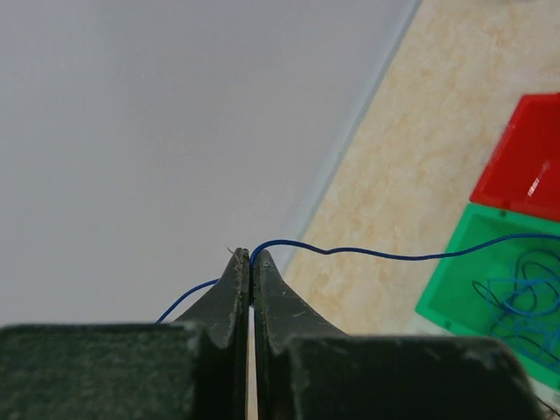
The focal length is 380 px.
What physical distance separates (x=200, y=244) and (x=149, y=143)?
0.173 m

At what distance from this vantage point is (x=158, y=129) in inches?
20.01

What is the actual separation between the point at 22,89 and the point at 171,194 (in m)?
0.223

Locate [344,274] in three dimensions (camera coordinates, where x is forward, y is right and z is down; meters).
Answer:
(0.555, 0.092, 0.093)

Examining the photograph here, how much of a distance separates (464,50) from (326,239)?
0.340 m

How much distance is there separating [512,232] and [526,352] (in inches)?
4.37

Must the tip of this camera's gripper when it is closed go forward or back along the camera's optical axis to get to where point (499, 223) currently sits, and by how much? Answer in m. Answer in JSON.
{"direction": "forward", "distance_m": 0.217}

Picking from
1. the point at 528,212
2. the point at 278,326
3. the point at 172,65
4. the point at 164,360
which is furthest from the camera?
the point at 172,65

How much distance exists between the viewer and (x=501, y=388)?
0.103 feet

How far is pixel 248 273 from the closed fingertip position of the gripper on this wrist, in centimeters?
3.5

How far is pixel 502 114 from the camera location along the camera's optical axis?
1.576 ft

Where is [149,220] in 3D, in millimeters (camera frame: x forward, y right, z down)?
(529, -188, 14)

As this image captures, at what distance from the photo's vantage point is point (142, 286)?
1.796 ft

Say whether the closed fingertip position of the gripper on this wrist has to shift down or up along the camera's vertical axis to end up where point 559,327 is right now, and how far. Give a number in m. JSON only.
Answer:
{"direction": "down", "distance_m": 0.087}

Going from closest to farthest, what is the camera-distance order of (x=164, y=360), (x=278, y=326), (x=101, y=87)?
1. (x=164, y=360)
2. (x=278, y=326)
3. (x=101, y=87)

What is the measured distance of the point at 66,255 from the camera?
47.9cm

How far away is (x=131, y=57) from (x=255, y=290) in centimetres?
46.6

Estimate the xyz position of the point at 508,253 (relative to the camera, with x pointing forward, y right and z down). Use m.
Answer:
(0.406, 0.236, 0.045)

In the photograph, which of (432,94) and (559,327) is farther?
(432,94)

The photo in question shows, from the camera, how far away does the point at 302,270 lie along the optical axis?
0.620 meters

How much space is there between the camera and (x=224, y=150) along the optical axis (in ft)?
1.864

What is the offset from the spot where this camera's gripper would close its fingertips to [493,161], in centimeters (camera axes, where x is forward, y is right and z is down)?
(23.1, 21.7, -6.6)

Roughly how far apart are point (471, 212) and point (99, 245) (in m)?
0.451

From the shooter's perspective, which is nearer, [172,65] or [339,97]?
[172,65]

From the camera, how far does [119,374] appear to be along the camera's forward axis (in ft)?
0.099

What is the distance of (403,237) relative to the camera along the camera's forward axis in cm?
51.0

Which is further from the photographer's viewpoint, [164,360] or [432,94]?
[432,94]
